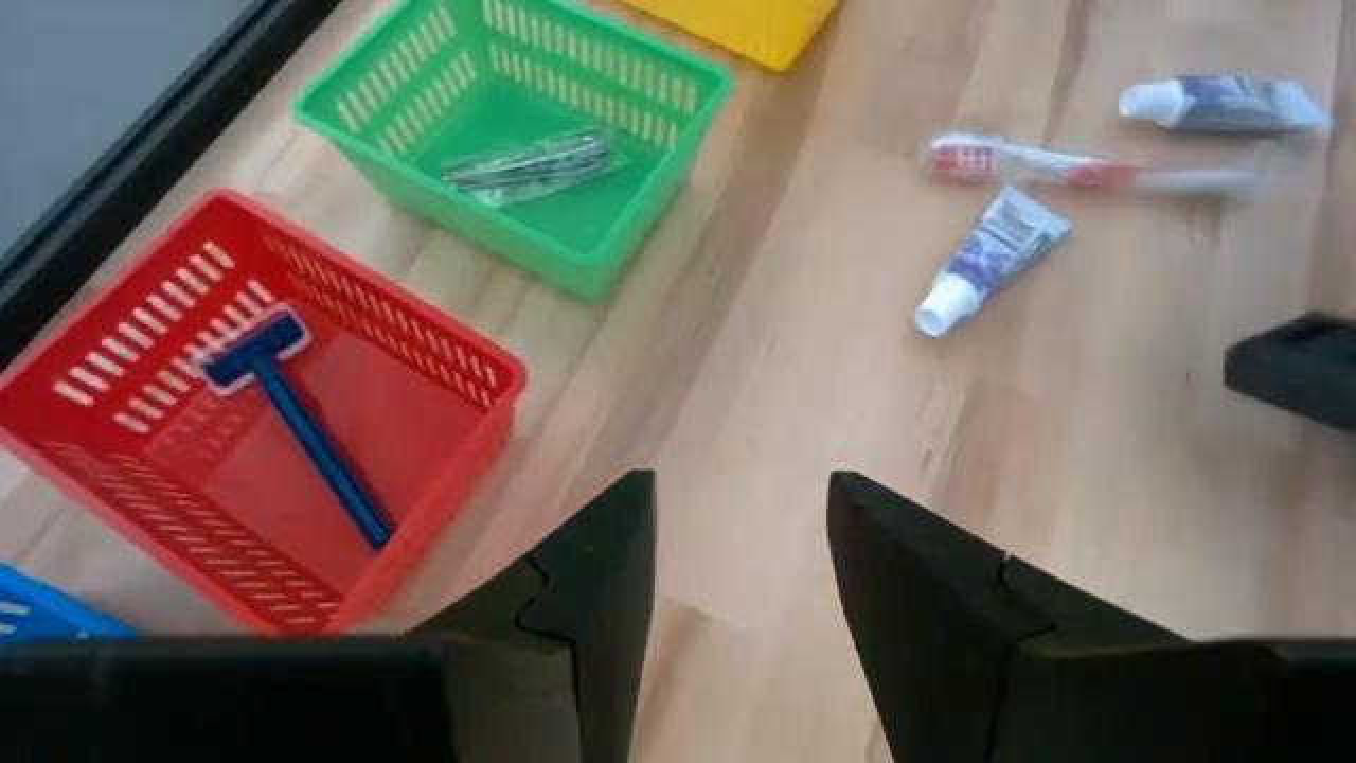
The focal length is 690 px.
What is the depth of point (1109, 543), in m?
0.271
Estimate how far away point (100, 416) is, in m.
0.255
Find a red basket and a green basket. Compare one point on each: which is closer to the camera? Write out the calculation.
Red basket: at (159, 488), depth ≈ 25.6 cm
Green basket: at (613, 85), depth ≈ 32.2 cm
Comparison: 25.6 < 32.2
Answer: red basket
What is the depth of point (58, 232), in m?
0.297
